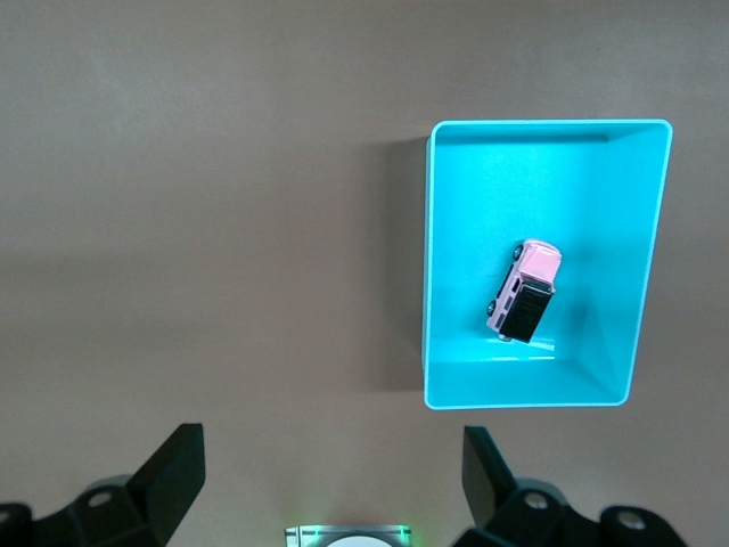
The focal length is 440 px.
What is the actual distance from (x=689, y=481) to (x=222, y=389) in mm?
673

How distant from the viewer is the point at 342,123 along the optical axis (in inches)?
19.84

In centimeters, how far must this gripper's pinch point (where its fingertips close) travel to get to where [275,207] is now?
40.2

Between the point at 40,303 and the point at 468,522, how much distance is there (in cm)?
65.8

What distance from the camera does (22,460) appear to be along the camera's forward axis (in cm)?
61.2

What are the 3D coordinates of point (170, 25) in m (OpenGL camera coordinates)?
(-0.215, 0.272, -0.476)

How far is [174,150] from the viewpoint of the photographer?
1.673 feet

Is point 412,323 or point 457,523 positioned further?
point 457,523

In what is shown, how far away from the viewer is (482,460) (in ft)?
0.407

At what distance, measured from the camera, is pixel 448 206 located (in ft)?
1.729

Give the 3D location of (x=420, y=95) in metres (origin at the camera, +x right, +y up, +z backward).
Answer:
(0.061, 0.204, -0.497)

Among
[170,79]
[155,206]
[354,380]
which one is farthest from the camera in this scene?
[354,380]

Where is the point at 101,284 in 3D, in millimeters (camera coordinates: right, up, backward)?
(-333, -11, -549)

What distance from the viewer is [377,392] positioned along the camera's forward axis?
589 mm

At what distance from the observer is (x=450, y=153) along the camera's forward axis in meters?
0.511

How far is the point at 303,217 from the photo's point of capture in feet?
1.740

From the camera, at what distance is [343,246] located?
0.539 m

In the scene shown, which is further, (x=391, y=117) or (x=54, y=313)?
(x=54, y=313)

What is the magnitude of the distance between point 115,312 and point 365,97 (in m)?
0.409

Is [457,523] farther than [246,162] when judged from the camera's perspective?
Yes

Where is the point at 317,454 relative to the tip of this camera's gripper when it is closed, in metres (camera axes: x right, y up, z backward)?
(-0.059, -0.190, -0.449)

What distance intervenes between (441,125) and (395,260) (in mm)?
185

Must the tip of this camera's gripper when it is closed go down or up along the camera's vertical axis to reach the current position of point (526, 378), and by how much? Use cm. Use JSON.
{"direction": "down", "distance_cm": 6.6}

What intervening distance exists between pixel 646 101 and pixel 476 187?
21.5cm

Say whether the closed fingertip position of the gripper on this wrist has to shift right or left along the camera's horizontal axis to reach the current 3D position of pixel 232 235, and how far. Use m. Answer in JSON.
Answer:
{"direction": "left", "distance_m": 0.152}

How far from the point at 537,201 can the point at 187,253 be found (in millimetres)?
429

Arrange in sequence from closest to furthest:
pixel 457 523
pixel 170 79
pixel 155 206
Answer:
pixel 170 79 < pixel 155 206 < pixel 457 523
